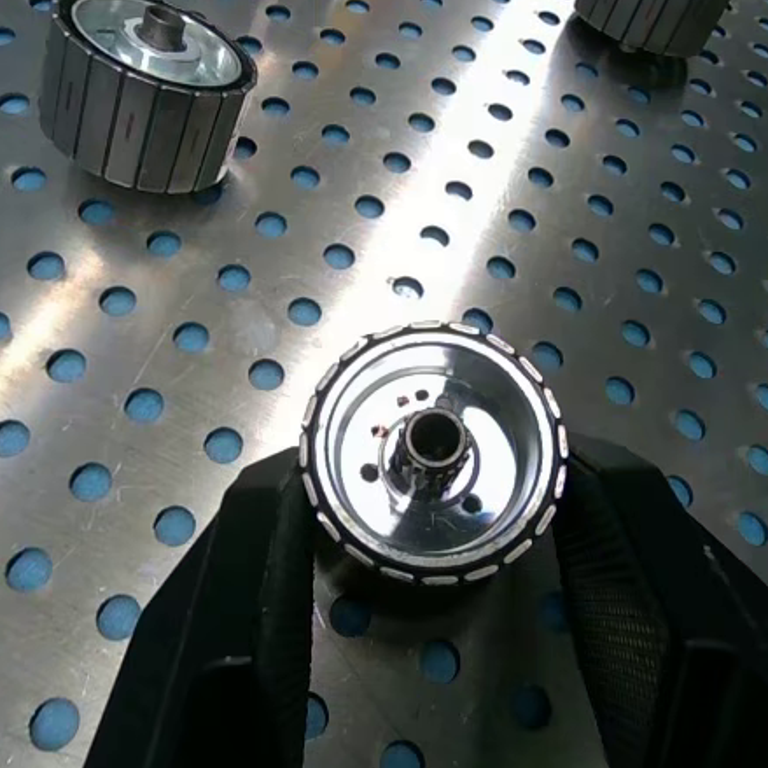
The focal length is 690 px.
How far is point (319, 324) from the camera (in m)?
0.13
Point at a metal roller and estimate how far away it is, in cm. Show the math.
Position in the image: (432, 450)
Opposite edges: (306, 489), (559, 421)
Size in pixels = √((559 - 306)² + (489 - 421)²) = 262 px
True size ≈ 3.8 cm
Distance from the camera = focal length × true size / size in pixels = 690 × 3.8 / 262 = 10.0 cm
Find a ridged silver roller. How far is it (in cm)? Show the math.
Position in the image: (144, 83)
Opposite edges: (47, 60), (237, 125)
Size in pixels = √((237 - 47)² + (125 - 60)²) = 201 px
True size ≈ 3.5 cm
Distance from the camera = focal length × true size / size in pixels = 690 × 3.5 / 201 = 12.0 cm
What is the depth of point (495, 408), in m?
0.10
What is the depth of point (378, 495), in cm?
9.8
